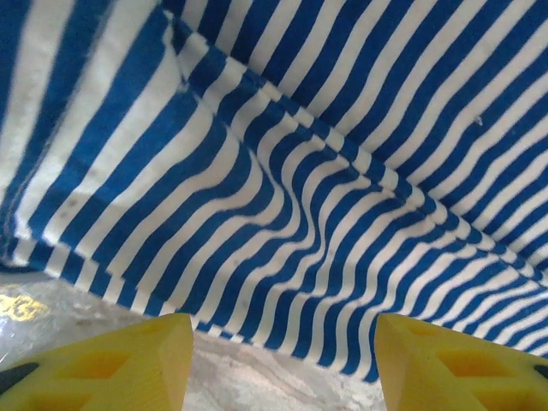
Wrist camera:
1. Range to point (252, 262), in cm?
11.3 cm.
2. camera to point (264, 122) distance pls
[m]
0.089 m.
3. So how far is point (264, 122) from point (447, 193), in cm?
6.2 cm.
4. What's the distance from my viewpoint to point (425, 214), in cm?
10.5 cm.
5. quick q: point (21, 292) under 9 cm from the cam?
No.
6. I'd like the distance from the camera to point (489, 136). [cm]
9.5 cm.
